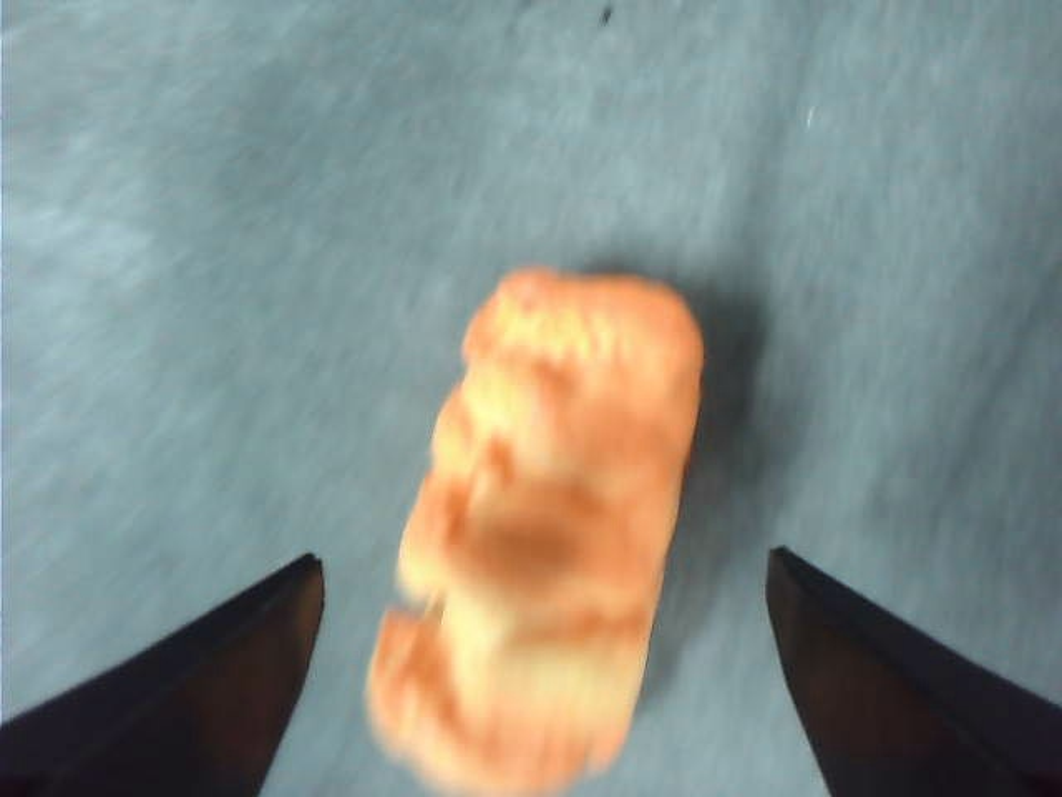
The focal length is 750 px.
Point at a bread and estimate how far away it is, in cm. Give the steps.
Pixel: (503, 689)
Edge pixels: (416, 503), (662, 565)
Size in pixels = sqrt((662 - 416)**2 + (565 - 503)**2) = 254 px
Real size ~ 5.3 cm
Distance from the camera = focal length * real size / size in pixels = 750 * 5.3 / 254 = 15.6 cm
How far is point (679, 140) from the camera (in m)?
0.19
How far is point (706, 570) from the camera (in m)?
0.18
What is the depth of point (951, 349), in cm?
16.9
